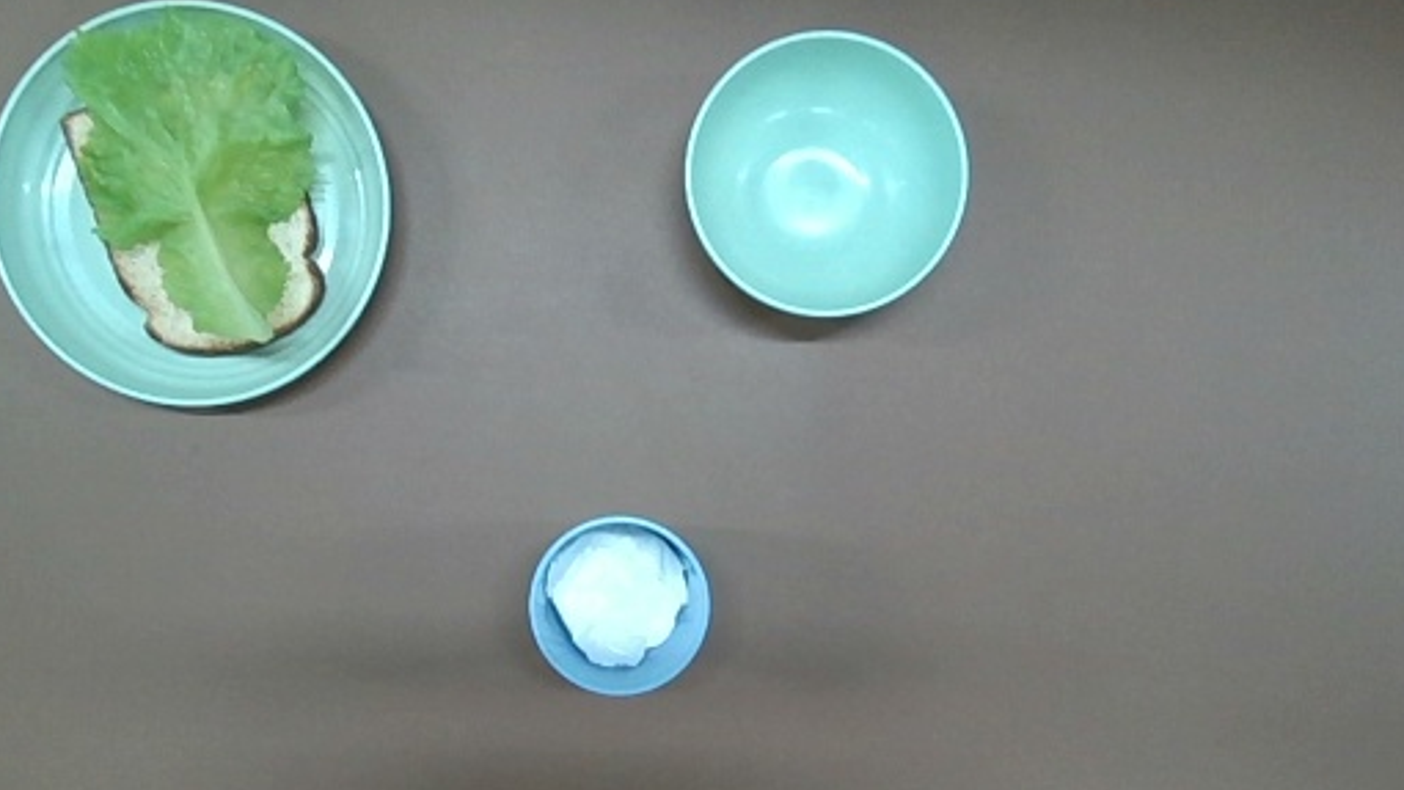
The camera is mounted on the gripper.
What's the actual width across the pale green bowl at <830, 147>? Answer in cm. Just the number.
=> 13.4
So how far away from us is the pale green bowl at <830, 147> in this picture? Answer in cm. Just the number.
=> 54.2
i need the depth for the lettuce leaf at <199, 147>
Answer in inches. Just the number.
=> 20.2
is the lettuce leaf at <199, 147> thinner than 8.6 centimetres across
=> No.
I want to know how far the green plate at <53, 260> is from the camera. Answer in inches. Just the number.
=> 21.1
